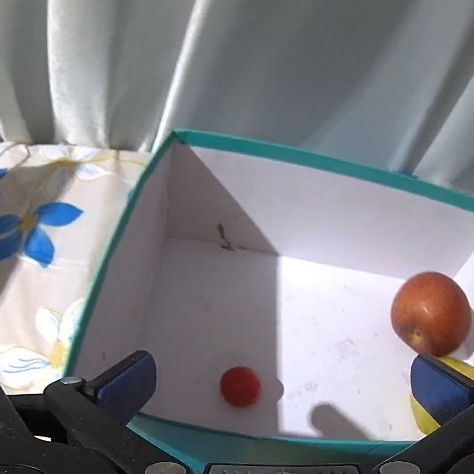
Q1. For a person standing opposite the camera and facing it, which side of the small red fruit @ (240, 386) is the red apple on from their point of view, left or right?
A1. Left.

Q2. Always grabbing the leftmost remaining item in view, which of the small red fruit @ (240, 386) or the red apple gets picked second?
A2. The red apple.

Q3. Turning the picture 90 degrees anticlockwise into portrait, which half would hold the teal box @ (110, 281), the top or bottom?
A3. Bottom.

